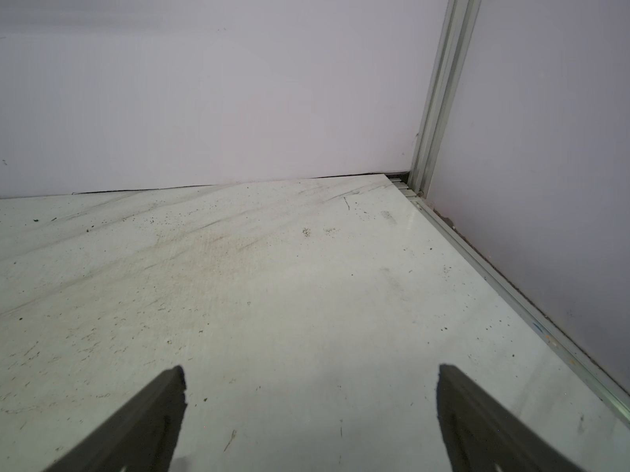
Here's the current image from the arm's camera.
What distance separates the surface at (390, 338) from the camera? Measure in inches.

9 in

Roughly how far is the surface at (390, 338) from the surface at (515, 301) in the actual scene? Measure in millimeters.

146 mm

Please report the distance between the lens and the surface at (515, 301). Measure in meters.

0.28 m

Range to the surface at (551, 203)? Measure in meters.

0.30 m

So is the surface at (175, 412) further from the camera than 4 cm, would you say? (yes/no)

yes

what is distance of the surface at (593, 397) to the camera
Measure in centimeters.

21 cm

